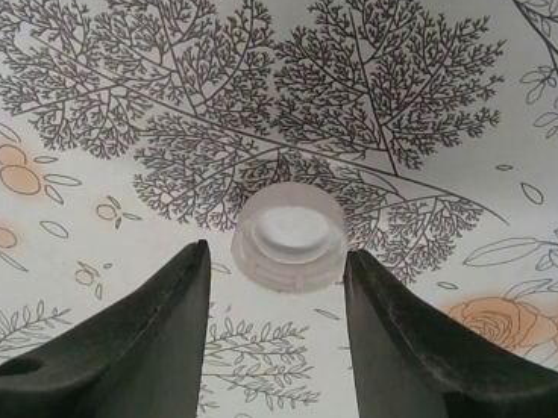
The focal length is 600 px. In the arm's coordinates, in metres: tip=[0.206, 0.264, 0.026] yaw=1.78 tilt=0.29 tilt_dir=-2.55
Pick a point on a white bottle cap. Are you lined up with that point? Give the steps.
White bottle cap: pixel (288, 246)
Where the gripper would land: (278, 248)
Error right in the image ≈ 0.003 m
Error up in the image ≈ 0.000 m
Image right, in the arm's axes = (cos(yaw), sin(yaw)) = (cos(1.78), sin(1.78)) = (-0.208, 0.978)
Image up, in the arm's axes = (-sin(yaw), cos(yaw)) = (-0.978, -0.208)
Move = error right × image right + error up × image up = 0.003 × (-0.208, 0.978) + 0.000 × (-0.978, -0.208) = (-0.001, 0.003) m
New position = tip + move = (0.206, 0.264) + (-0.001, 0.003) = (0.205, 0.267) m
Length of the move = √((-0.001)² + 0.003²) = 0.003 m
Lined up (within 0.02 m)? 0.003 < 0.02, so yes
